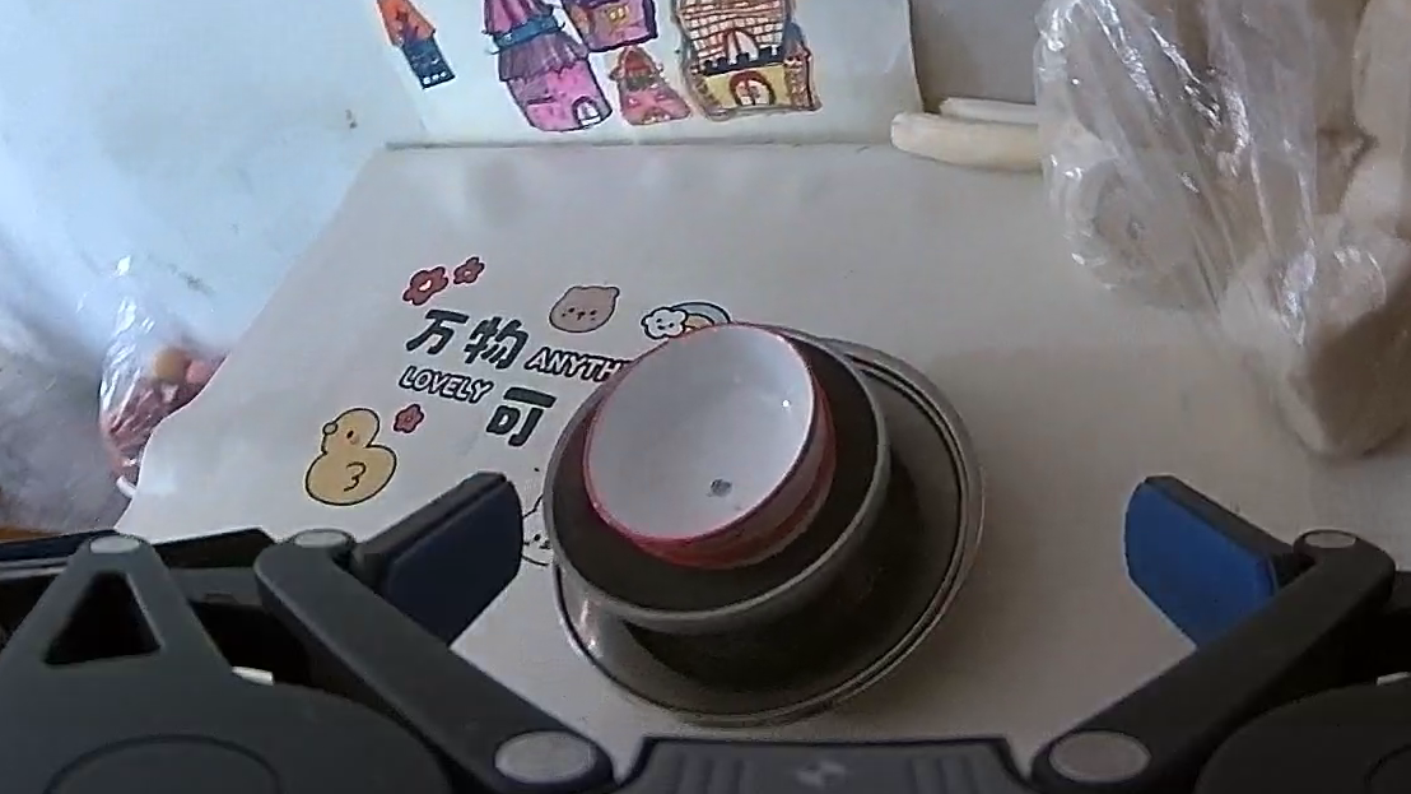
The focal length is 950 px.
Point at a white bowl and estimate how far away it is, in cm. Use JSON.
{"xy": [695, 437], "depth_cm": 32.3}
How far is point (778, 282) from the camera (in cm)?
46.6
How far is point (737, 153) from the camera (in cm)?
54.7
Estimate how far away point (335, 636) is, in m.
0.066
